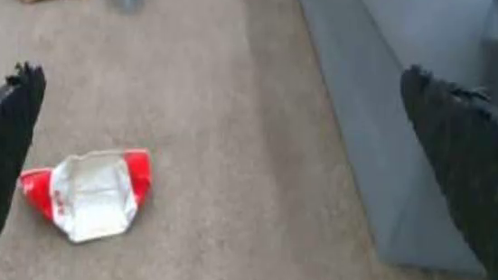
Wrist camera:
Input: Work out how far the red-and-white wrapper is from the camera's viewpoint. [millimetres]
Output: I'd estimate 526 mm.
Input: What is the true length of the red-and-white wrapper, not its size in pixels (millimetres)?
Output: 138 mm or so.
